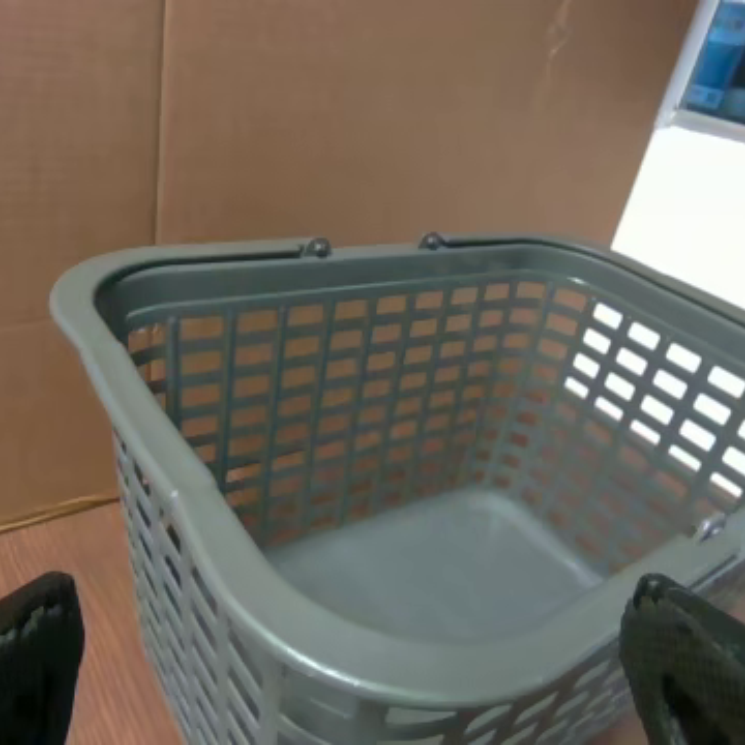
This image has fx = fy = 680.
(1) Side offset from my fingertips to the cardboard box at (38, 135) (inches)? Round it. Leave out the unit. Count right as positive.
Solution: -8
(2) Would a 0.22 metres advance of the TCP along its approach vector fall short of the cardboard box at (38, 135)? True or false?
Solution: true
